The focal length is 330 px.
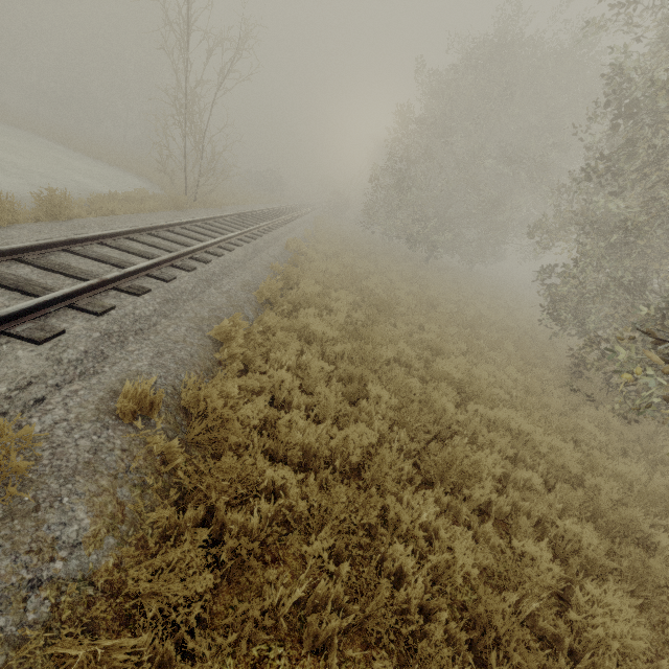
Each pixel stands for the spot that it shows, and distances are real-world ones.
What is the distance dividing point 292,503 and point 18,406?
110 inches

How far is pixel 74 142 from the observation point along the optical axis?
1065 inches

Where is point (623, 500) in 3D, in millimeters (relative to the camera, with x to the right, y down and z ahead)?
(4692, 2689, 5430)

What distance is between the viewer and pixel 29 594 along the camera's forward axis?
7.07 feet

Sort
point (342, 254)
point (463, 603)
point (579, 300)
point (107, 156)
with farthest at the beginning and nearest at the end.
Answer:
point (107, 156), point (342, 254), point (579, 300), point (463, 603)

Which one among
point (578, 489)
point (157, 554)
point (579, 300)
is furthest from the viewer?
point (579, 300)

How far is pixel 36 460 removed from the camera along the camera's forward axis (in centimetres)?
278

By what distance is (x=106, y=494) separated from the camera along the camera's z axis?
112 inches

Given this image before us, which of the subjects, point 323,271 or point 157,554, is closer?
point 157,554

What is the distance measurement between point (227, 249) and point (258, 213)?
36.1 ft

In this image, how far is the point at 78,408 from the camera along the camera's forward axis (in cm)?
340

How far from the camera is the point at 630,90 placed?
25.8 ft

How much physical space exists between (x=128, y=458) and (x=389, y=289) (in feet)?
39.9

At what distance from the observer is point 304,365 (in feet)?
19.4

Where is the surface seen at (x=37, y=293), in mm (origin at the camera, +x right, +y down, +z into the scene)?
(-4161, -578, 4680)

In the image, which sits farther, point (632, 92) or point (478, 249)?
point (478, 249)

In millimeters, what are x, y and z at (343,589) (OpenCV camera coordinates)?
(74, 2127, 2795)

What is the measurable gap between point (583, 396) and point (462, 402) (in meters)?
4.61

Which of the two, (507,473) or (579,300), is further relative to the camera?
(579,300)

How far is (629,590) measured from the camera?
12.9 ft
